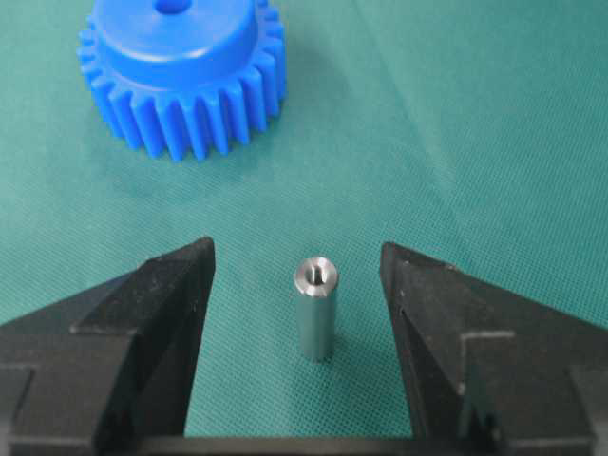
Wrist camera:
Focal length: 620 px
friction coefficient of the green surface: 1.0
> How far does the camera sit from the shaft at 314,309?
16.6 cm
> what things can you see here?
a blue gear, a small metal cylinder with a hole in its end, two dark gripper fingers and a green surface.
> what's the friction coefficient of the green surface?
it's 1.0
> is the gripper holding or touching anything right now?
no, nothing
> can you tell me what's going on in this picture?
a gripper's open dark fingers are on either side of a small metal cylinder on a green surface, with a blue gear further back.
